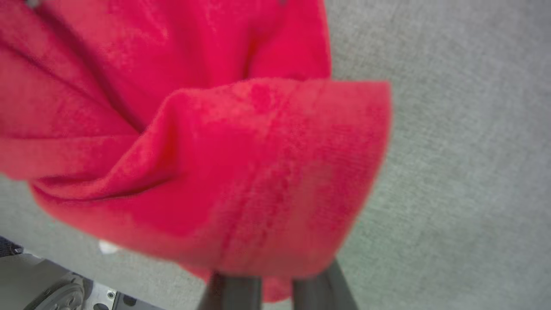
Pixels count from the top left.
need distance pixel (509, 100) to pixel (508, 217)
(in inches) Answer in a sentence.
It's about 2.4 inches.
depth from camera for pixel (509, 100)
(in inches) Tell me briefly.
3.7 inches, roughly.
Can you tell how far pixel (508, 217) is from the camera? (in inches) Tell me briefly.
Close to 4.2 inches.
